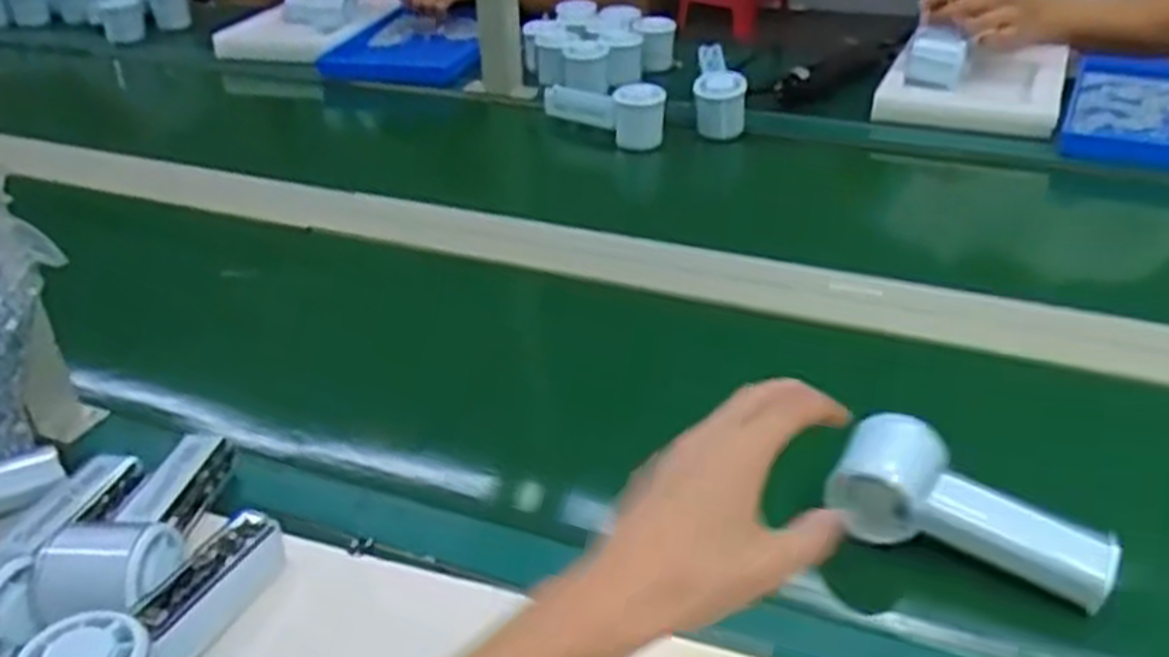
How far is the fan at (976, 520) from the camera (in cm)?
56.2
